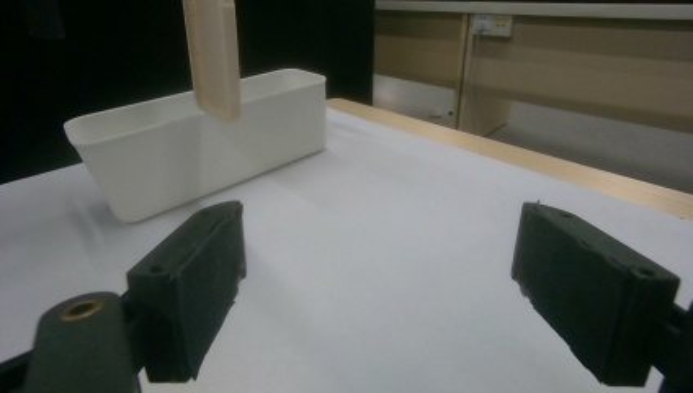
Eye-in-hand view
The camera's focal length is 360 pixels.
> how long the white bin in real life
0.257 metres
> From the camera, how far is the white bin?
0.350 metres
